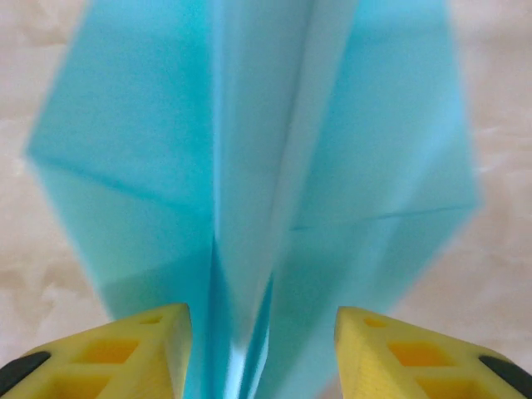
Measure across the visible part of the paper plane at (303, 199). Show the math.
Actual size ≈ 13.8 cm
Edges: (51, 199), (474, 199)
Size in the image = 474 − 51 = 423 px
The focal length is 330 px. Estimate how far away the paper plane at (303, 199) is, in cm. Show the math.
Depth = focal length × actual size / size in the image = 330 × 13.8 / 423 = 10.8 cm
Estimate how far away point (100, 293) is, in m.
0.107
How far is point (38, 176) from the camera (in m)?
0.100
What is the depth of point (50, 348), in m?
0.066
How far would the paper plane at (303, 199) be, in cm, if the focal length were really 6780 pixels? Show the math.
Depth = focal length × actual size / size in the image = 6780 × 13.8 / 423 = 221.2 cm
